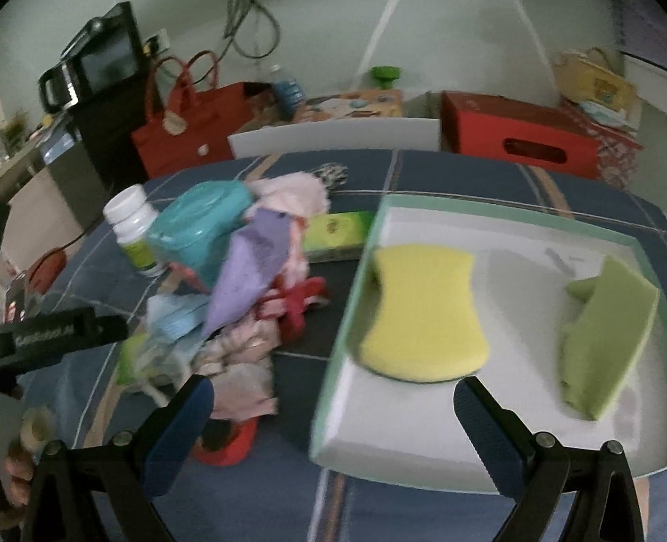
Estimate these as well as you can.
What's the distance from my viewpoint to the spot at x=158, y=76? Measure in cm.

67.9 cm

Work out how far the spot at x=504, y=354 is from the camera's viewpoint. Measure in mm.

171 mm

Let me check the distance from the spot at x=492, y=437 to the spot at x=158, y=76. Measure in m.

1.133 m

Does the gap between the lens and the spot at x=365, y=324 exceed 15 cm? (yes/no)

Yes

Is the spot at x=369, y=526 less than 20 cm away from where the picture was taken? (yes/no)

Yes

